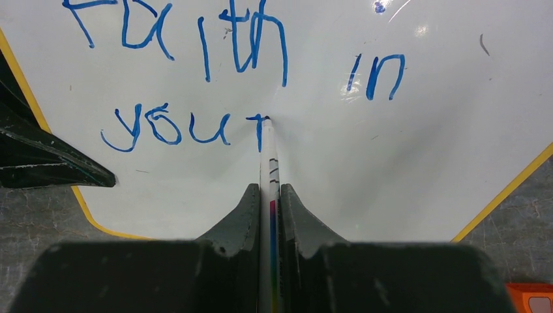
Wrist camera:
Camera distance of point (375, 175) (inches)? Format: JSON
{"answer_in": 8.1}
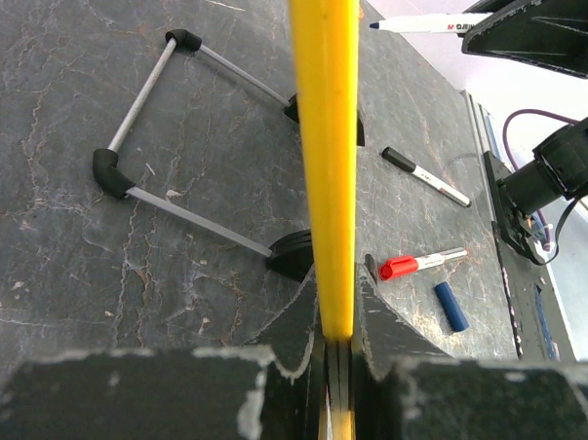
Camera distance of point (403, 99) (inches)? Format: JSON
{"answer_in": 21.1}
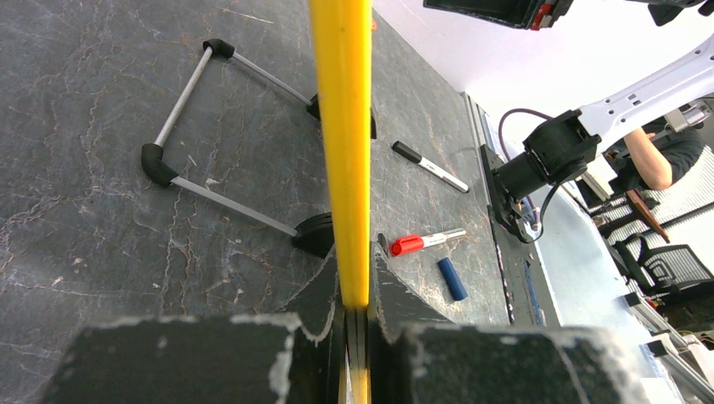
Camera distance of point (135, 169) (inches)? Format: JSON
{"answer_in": 7.8}
